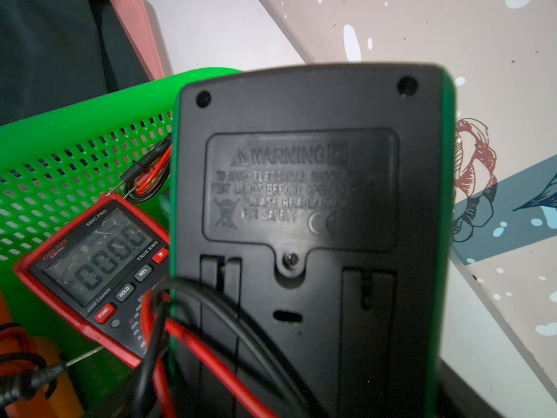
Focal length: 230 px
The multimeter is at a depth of 64 millimeters.
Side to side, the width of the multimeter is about 79 millimeters.
